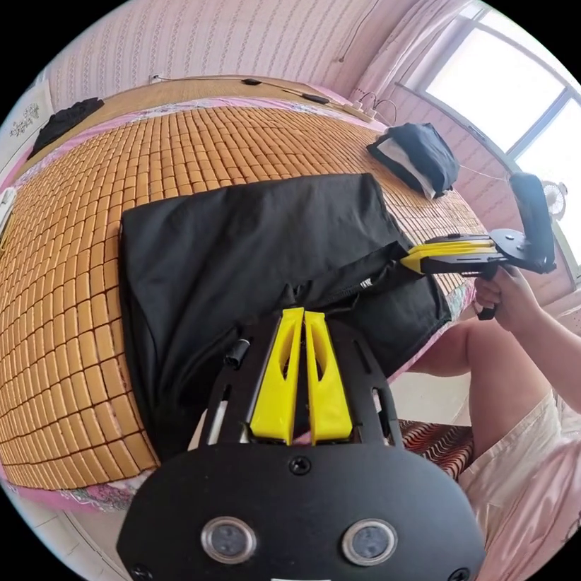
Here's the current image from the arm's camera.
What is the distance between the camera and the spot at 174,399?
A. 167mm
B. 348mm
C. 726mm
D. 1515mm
A.

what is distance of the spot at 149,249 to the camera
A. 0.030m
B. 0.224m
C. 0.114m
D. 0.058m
B.

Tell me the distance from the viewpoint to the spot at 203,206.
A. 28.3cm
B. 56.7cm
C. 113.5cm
A.

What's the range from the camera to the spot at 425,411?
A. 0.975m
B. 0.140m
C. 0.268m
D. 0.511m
A.

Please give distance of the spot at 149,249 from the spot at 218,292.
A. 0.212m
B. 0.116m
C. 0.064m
B.

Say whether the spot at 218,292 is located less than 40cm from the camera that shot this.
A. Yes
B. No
A.

